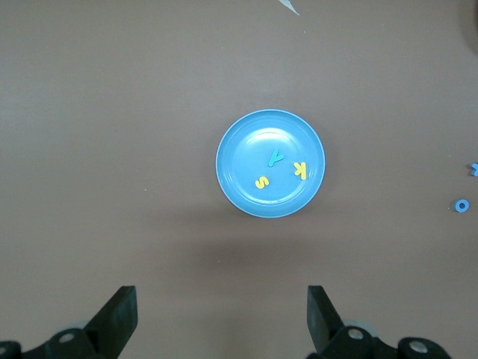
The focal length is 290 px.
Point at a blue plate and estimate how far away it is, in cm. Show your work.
Position in the image: (271, 156)
Edges: (231, 202), (309, 125)
Size in the image = √((309 − 231)² + (202 − 125)²) = 110 px
Real size ≈ 19.7 cm
Distance = focal length × real size / size in the image = 290 × 19.7 / 110 = 51.9 cm
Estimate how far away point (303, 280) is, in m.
0.578
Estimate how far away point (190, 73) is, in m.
0.533
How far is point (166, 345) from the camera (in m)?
0.607
